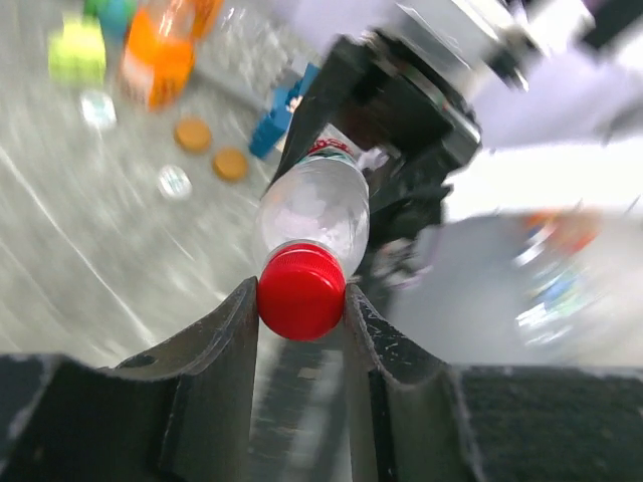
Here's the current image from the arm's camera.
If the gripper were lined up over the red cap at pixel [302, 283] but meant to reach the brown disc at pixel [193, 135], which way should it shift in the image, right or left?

left

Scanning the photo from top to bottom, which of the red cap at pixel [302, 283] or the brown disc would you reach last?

the red cap

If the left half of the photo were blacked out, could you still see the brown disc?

no

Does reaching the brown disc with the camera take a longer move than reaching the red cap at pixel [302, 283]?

yes

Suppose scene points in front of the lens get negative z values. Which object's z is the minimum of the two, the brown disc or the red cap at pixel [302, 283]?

the brown disc

